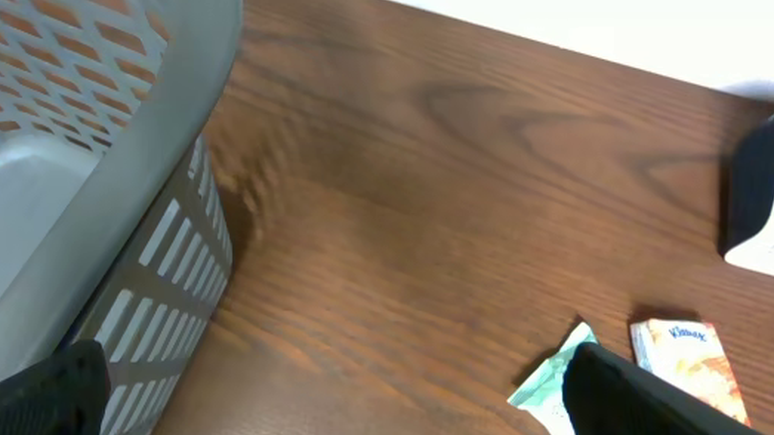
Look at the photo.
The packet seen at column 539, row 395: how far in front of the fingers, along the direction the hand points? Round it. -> Approx. 18 cm.
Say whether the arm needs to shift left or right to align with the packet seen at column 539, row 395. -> Right.
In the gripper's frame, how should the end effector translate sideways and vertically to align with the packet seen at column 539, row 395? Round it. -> 15 cm to the right; 21 cm down.
